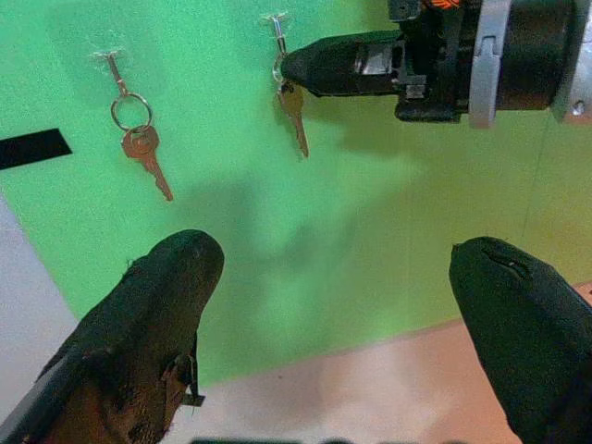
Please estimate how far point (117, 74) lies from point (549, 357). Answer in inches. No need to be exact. approx 9 inches
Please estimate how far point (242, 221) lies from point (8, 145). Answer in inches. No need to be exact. approx 6 inches
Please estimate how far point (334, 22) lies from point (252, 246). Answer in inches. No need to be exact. approx 6 inches
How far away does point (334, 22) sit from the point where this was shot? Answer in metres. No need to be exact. Looks like 0.22 metres.
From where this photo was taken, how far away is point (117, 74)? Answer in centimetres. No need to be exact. Maybe 21 centimetres.
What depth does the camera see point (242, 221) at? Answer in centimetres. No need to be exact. I'd estimate 28 centimetres.
